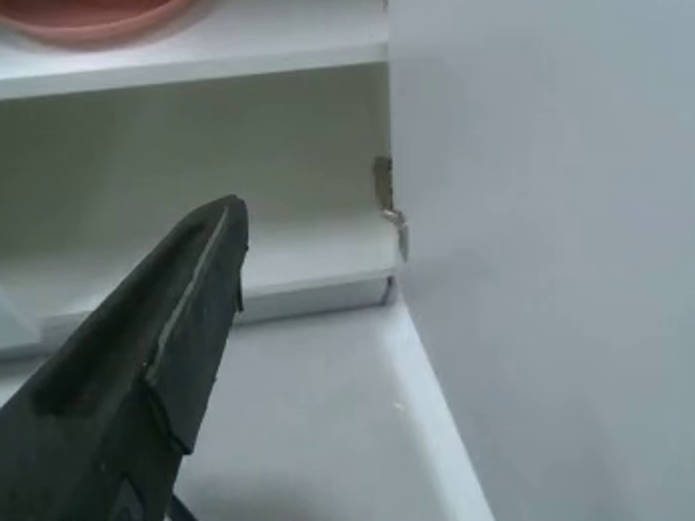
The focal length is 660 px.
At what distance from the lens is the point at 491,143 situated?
33.5 centimetres

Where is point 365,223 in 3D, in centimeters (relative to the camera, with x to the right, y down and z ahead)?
(2.2, -4.1, 73.1)

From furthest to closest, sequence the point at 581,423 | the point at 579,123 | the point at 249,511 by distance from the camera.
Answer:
1. the point at 249,511
2. the point at 581,423
3. the point at 579,123

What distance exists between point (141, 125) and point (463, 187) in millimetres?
547

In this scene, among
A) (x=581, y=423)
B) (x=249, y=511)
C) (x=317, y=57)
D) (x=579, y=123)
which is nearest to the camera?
(x=579, y=123)

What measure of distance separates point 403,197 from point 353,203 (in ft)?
0.51

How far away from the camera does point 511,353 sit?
1.328 feet

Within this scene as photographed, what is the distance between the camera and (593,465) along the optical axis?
32.3 centimetres

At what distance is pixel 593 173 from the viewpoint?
0.24 meters

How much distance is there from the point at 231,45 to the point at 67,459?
439 mm

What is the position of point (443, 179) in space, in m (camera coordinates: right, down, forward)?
(0.067, -0.056, 0.447)

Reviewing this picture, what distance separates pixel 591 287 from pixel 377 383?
1.724 feet

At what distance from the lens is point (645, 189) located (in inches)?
8.07

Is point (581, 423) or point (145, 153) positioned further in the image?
point (145, 153)

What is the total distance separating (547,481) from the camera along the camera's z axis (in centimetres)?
40.4

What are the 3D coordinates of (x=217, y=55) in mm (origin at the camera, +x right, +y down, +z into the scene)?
(-89, -143, 469)

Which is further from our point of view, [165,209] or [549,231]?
[165,209]

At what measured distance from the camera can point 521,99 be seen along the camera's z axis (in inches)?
11.11

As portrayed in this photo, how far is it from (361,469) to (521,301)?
422 mm

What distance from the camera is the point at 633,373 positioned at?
0.25 metres

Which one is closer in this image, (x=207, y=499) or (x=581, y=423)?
(x=581, y=423)

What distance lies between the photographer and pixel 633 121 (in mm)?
200

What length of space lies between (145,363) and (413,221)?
19.69 inches
